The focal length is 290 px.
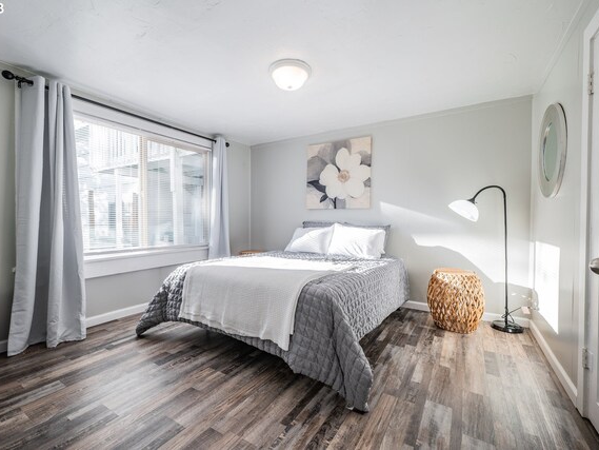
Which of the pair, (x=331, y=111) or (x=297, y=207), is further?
(x=297, y=207)

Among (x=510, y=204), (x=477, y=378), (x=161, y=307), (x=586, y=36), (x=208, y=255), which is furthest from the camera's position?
(x=208, y=255)

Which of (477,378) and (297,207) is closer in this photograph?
(477,378)

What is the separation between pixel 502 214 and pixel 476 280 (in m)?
0.82

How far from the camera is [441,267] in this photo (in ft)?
10.5

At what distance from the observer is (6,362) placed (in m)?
2.04

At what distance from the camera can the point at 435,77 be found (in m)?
2.45

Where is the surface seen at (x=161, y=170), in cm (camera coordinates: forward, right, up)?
(343, -167, 66)

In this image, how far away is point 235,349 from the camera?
2300mm

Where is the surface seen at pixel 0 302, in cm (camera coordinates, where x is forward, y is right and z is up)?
(219, -234, -61)

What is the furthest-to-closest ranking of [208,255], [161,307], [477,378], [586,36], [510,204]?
[208,255] → [510,204] → [161,307] → [477,378] → [586,36]

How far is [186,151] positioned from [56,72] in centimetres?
155

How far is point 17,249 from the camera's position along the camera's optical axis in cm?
219

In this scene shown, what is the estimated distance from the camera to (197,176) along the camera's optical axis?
3.87 meters

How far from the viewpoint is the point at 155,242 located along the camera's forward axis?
3355mm

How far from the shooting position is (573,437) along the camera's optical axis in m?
1.39

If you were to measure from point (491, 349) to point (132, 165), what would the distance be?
3838mm

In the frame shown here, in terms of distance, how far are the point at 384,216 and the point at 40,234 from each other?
344 centimetres

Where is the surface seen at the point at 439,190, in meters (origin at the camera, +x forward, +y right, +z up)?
(3.22, 1.55, 0.39)

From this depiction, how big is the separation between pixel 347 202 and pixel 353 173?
1.26ft

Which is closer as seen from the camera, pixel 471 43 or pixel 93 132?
pixel 471 43

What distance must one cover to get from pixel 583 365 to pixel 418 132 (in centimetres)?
256

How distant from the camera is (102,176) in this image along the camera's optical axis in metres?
2.85
